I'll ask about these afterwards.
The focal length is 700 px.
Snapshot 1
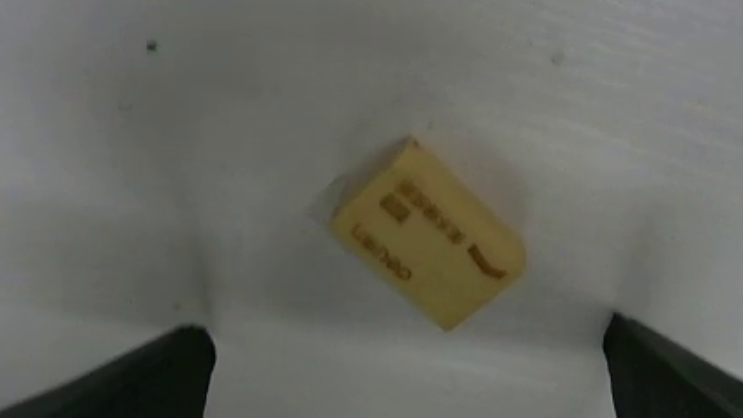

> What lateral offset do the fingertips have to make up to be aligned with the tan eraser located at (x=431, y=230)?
right: 0.5 centimeters
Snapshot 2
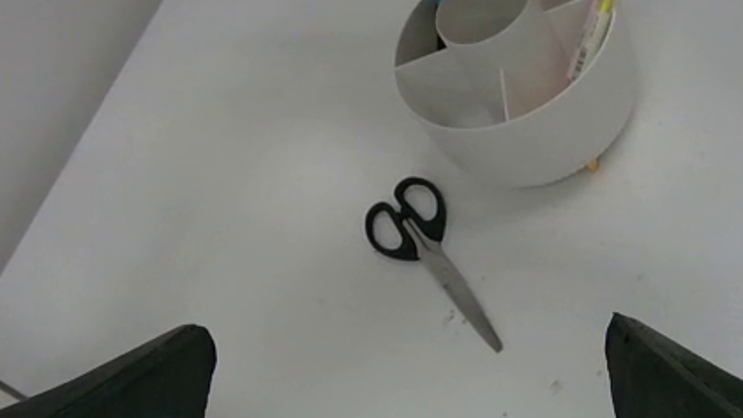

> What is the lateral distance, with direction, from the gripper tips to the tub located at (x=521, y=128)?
right: 5.8 centimeters
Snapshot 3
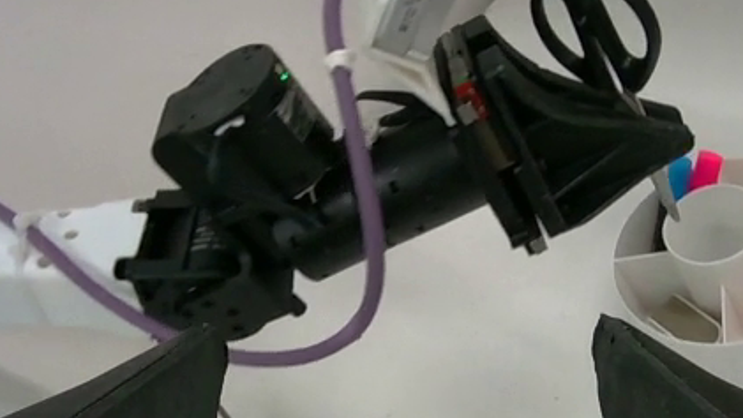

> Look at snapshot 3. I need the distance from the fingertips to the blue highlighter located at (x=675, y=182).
38.6 centimeters
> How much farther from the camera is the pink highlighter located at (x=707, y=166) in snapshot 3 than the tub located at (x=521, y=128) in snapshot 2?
7.2 centimeters
